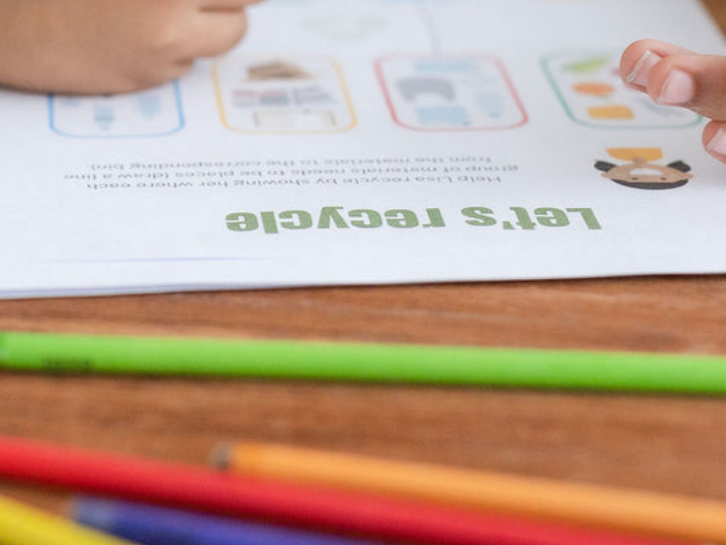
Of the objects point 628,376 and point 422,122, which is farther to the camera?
point 422,122

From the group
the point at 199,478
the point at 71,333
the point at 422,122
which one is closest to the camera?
the point at 199,478

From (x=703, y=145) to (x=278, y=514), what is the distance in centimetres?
24

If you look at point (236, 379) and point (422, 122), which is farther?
point (422, 122)

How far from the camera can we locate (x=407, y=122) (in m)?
0.53

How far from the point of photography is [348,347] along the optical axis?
1.26 feet

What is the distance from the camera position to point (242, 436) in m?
0.36

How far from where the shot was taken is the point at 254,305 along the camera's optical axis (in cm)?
42

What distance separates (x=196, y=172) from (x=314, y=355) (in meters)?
0.12

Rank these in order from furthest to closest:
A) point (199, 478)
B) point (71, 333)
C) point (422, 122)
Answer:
point (422, 122), point (71, 333), point (199, 478)

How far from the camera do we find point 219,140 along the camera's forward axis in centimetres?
51

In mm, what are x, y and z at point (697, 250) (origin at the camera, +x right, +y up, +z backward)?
(90, 7, -454)

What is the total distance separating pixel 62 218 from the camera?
0.45m

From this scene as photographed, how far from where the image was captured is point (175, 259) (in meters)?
0.43

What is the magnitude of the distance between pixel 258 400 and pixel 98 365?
0.04m

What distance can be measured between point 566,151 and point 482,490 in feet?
0.66

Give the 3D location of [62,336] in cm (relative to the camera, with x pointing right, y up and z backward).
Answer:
(-7, -2, -38)

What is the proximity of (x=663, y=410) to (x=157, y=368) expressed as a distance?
0.12 meters

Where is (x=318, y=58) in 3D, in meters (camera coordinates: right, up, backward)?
(-0.02, 0.08, -0.57)

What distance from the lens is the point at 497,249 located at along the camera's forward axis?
447mm

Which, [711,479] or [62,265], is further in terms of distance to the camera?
[62,265]

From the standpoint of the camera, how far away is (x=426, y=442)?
361 millimetres

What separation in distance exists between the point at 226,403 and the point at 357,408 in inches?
1.2
